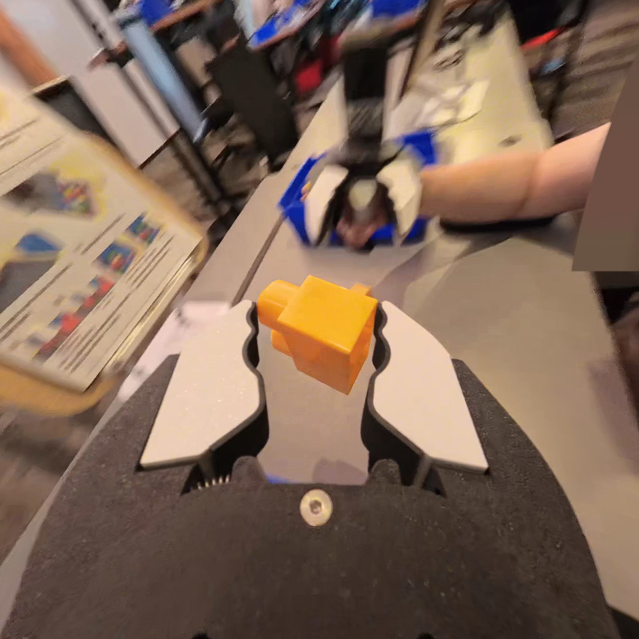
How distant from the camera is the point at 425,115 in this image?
872 millimetres

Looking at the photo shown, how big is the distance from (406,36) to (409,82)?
1.196 meters

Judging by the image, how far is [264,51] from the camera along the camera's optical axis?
347.9 centimetres

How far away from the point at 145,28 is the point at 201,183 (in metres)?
1.198

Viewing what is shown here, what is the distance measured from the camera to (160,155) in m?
4.692

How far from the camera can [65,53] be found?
11.573 feet

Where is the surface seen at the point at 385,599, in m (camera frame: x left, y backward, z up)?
(-0.010, -0.040, -0.041)

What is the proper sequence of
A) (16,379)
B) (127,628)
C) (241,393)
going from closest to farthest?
(127,628)
(241,393)
(16,379)

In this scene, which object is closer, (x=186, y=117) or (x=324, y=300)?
(x=324, y=300)

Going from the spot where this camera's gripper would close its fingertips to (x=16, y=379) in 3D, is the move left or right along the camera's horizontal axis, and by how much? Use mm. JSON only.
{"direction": "left", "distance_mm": 338}

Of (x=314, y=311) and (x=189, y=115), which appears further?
(x=189, y=115)

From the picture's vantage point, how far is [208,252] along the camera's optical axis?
2.185 meters

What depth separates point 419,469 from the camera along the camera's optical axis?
0.209ft

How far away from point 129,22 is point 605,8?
402.9cm

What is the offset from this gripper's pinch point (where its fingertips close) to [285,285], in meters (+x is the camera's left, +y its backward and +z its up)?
(0.018, -0.001, 0.011)

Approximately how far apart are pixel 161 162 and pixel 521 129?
5312mm

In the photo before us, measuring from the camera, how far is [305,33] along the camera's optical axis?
339.6cm

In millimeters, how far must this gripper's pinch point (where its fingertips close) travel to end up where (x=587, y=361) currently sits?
364

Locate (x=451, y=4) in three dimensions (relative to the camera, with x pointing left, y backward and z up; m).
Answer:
(-0.628, -1.273, 1.497)

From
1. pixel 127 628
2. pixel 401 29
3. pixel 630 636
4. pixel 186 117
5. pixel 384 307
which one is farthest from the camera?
pixel 401 29

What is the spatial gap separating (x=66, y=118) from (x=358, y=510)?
3.624 feet

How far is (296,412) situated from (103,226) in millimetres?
382

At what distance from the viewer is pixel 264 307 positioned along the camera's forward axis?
140 millimetres

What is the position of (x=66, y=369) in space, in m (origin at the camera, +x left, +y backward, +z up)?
(0.310, -0.328, -0.062)

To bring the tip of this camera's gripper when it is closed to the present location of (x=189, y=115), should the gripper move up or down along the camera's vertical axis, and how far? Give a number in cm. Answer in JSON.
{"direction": "up", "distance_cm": 66.3}

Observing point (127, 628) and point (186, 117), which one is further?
point (186, 117)

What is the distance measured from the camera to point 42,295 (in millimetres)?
324
